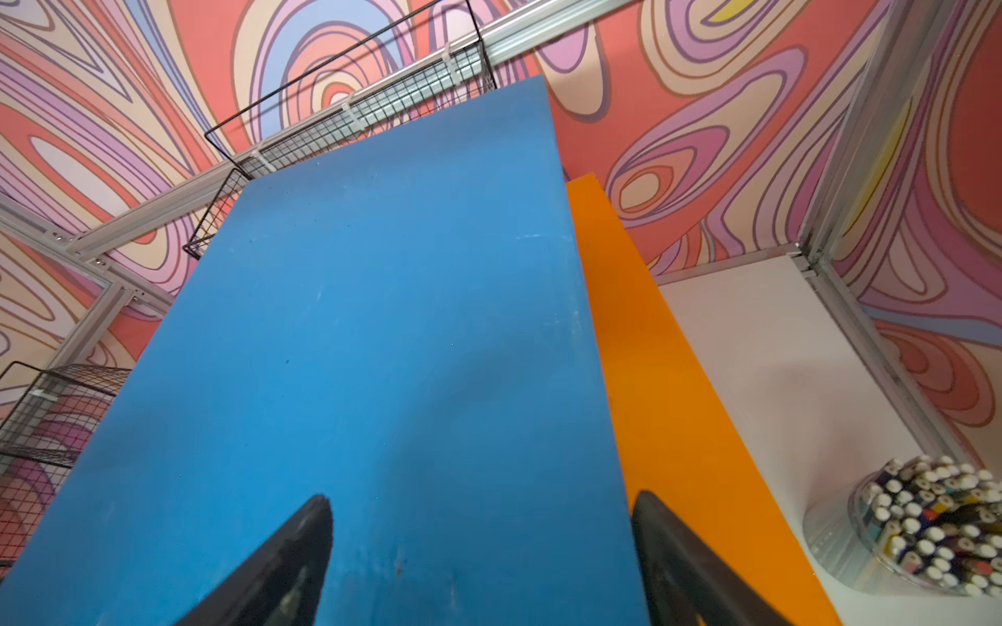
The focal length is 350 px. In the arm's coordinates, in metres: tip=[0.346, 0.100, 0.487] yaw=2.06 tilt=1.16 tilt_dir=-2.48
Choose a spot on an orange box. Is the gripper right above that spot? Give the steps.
Orange box: pixel (720, 496)
Where the gripper would land: (497, 517)
Gap right in the image ~ 0.078 m
Gap up in the image ~ 0.023 m
Image right, in the arm's axes = (cos(yaw), sin(yaw)) = (cos(2.06), sin(2.06)) = (-0.470, 0.883)
Image up, in the arm's axes = (-sin(yaw), cos(yaw)) = (-0.883, -0.470)
Move = gap right * image right + gap up * image up = 0.078 * (-0.470, 0.883) + 0.023 * (-0.883, -0.470) = (-0.057, 0.058) m
Goal = tip + move = (0.346, 0.100) + (-0.057, 0.058) = (0.289, 0.158) m
Length of the move = sqrt((-0.057)**2 + 0.058**2) = 0.081 m
Lined up (within 0.02 m)? 0.081 >= 0.02, so no
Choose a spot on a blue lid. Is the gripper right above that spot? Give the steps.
Blue lid: pixel (381, 449)
Where the gripper would land: (497, 517)
Gap right in the image ~ -0.041 m
Gap up in the image ~ 0.022 m
Image right, in the arm's axes = (cos(yaw), sin(yaw)) = (cos(2.06), sin(2.06)) = (-0.470, 0.883)
Image up, in the arm's axes = (-sin(yaw), cos(yaw)) = (-0.883, -0.470)
Move = gap right * image right + gap up * image up = -0.041 * (-0.470, 0.883) + 0.022 * (-0.883, -0.470) = (0.000, -0.047) m
Goal = tip + move = (0.346, 0.100) + (0.000, -0.047) = (0.346, 0.053) m
Length of the move = sqrt(0.000**2 + (-0.047)**2) = 0.047 m
Lined up (within 0.02 m)? 0.047 >= 0.02, so no
